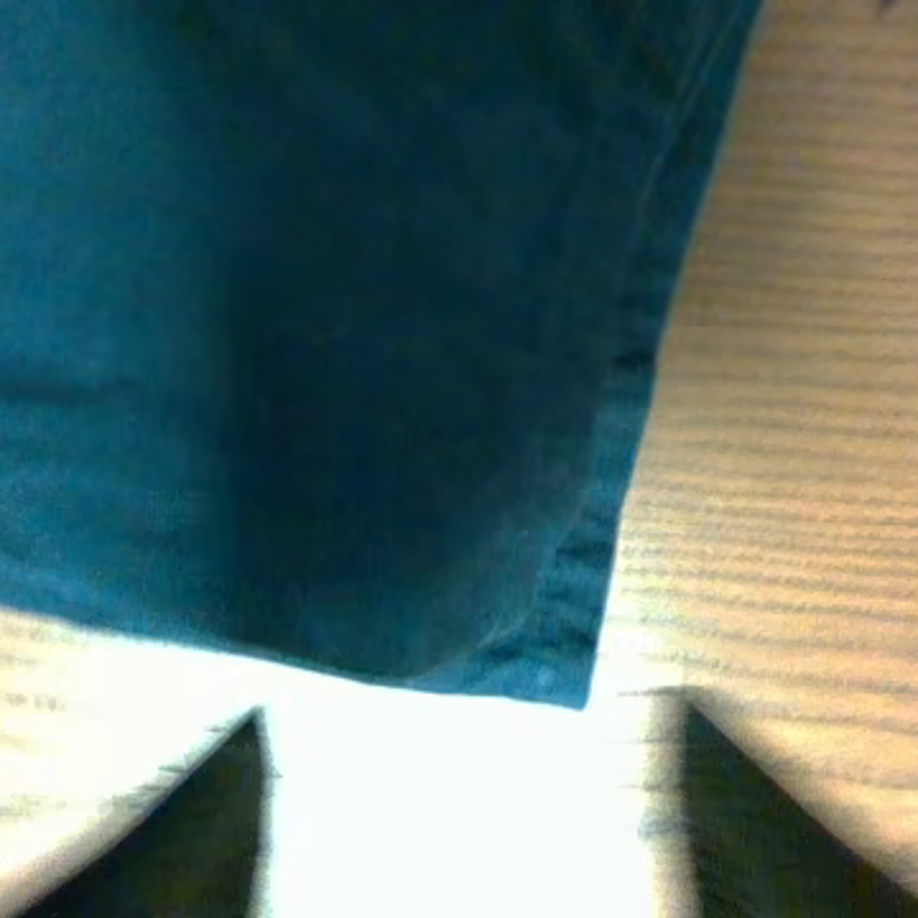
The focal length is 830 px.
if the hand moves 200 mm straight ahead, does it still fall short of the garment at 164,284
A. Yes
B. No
B
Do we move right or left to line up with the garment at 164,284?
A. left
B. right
A
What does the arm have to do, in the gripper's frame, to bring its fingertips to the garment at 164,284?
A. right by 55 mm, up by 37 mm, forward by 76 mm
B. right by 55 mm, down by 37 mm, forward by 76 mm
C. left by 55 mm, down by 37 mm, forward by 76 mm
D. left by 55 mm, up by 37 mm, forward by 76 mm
D
